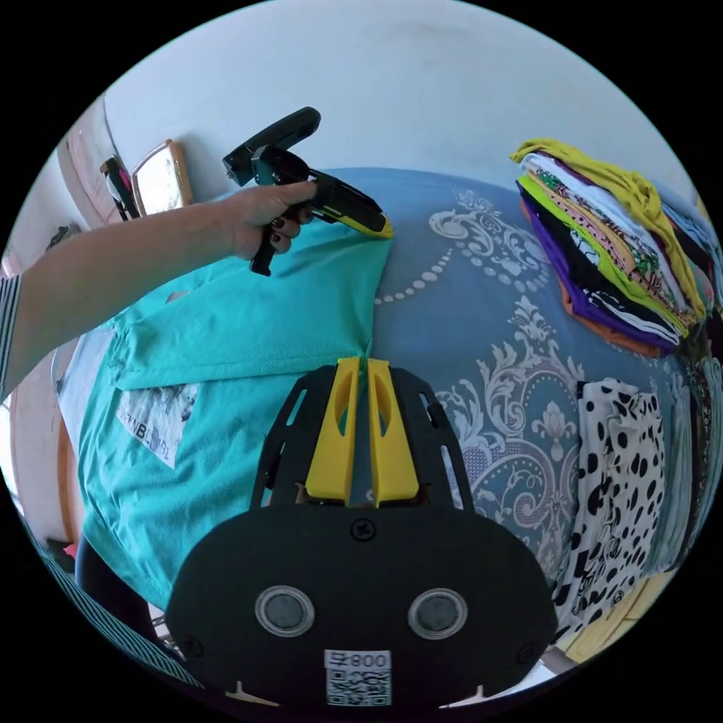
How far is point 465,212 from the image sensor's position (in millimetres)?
396

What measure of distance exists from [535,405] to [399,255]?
310 millimetres

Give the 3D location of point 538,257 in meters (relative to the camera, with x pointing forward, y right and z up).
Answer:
(0.327, 0.377, 0.239)

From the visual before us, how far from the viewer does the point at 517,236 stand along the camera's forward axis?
1.173ft

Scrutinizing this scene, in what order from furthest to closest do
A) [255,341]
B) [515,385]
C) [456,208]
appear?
1. [456,208]
2. [255,341]
3. [515,385]

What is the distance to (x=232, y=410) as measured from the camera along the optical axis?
23.5 centimetres

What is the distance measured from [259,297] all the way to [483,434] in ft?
1.221

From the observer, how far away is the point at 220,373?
0.262 metres

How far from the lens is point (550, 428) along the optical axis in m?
0.196

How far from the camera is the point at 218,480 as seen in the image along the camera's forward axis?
0.193m

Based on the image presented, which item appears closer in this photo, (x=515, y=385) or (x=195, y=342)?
(x=515, y=385)

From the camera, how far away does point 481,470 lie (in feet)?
0.623

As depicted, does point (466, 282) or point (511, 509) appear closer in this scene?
point (511, 509)

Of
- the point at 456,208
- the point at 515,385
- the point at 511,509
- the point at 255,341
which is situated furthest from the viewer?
the point at 456,208

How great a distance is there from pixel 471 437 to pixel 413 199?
1.787ft

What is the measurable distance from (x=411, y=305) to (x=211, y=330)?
1.056 ft

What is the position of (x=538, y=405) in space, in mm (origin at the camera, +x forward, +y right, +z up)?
(210, 217, -47)

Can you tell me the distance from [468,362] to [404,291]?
0.449 feet

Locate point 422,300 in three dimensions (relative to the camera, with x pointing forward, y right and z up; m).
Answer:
(0.288, 0.084, 0.097)

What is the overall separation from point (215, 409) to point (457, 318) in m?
0.350

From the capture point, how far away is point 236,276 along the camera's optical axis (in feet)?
1.112

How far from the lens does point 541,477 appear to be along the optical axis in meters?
0.174

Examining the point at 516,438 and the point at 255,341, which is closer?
the point at 516,438
